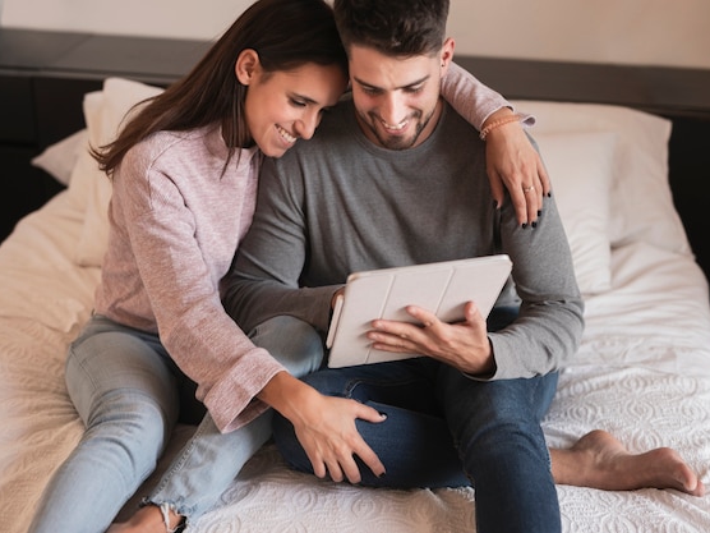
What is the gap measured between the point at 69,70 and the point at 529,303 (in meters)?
1.36

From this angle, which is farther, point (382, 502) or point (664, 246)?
point (664, 246)

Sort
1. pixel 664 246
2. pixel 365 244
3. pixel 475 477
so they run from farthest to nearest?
pixel 664 246 > pixel 365 244 > pixel 475 477

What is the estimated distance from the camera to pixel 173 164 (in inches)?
66.5

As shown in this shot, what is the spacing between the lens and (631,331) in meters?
2.02

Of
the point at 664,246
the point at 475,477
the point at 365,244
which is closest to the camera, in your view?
the point at 475,477

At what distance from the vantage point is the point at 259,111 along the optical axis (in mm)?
1681

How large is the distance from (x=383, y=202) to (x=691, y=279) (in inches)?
30.6

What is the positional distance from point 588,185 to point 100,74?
113 cm

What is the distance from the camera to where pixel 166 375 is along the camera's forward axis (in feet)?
5.70

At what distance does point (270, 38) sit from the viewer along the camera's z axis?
1.64 metres

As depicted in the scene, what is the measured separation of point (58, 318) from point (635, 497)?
3.46 ft

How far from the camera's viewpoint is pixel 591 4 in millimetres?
2614

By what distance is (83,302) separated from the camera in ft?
6.83

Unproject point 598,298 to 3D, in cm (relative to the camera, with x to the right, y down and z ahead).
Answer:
(46, 6, 213)

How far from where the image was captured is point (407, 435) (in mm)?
1608

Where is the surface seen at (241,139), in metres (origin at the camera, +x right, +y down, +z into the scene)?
(-0.18, -0.20, 1.75)

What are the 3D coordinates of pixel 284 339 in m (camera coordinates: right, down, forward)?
(-0.11, 0.11, 1.67)

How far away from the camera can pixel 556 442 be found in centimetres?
173

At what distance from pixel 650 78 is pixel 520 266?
42.7 inches

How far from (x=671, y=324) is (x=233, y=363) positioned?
2.89 ft

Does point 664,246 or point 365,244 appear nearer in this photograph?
point 365,244
